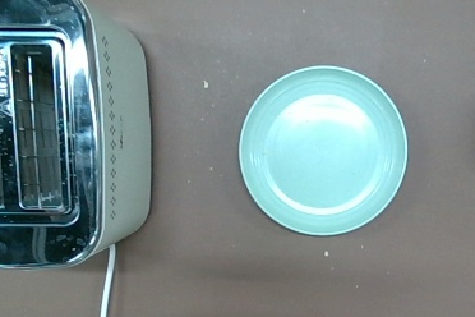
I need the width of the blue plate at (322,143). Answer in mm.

198

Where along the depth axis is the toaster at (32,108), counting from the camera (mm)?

444

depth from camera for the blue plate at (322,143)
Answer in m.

0.599

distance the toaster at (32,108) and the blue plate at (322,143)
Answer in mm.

312

